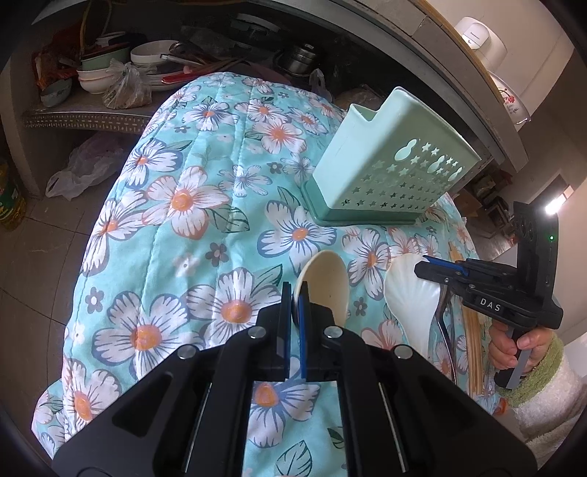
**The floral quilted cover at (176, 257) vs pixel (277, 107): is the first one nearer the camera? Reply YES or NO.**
YES

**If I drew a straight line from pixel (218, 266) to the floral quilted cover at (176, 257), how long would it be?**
30 mm

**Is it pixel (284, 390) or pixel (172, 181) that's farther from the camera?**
pixel (172, 181)

